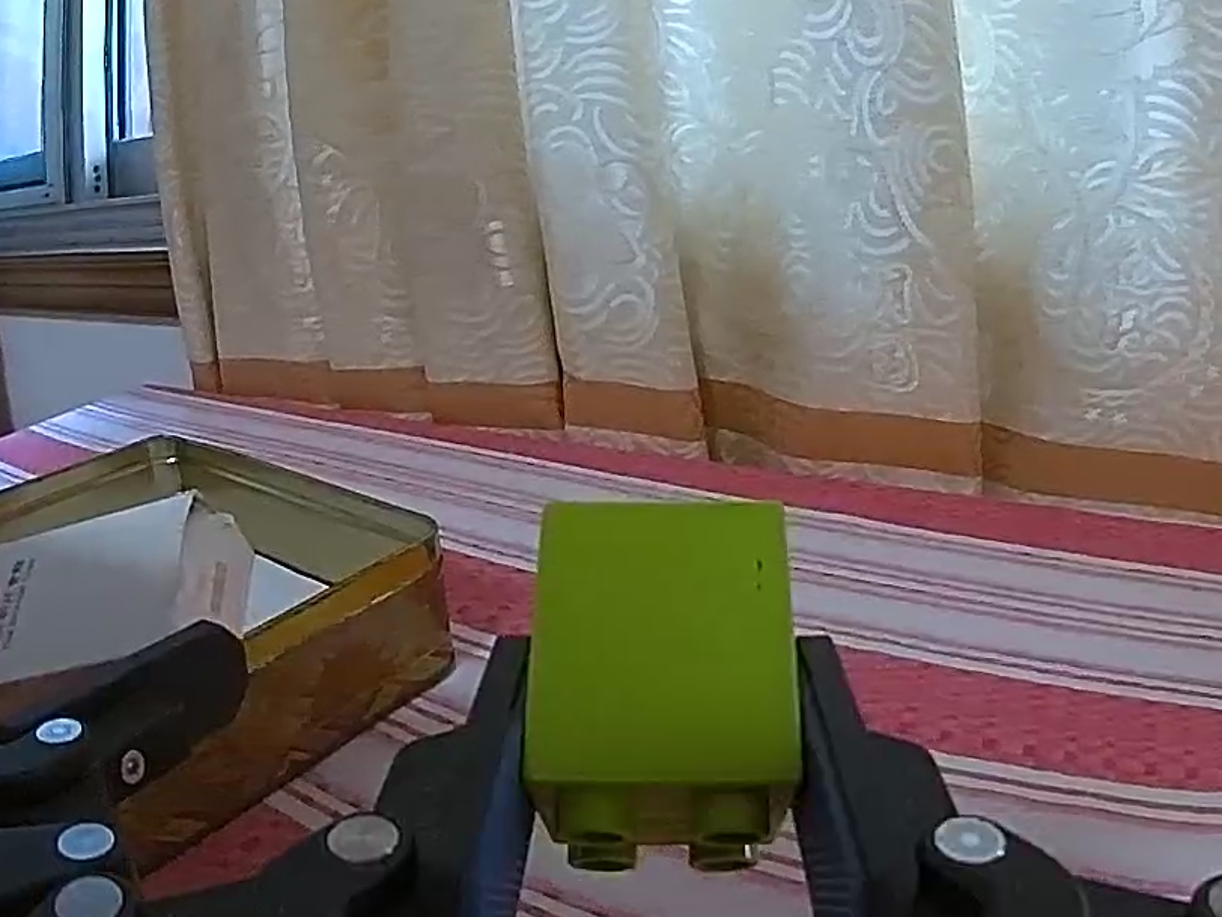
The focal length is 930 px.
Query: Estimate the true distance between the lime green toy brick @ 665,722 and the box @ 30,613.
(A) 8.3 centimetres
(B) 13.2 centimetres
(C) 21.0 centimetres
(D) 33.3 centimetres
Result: B
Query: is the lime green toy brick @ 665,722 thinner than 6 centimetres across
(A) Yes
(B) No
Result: A
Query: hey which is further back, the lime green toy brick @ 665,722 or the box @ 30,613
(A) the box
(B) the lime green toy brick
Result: A
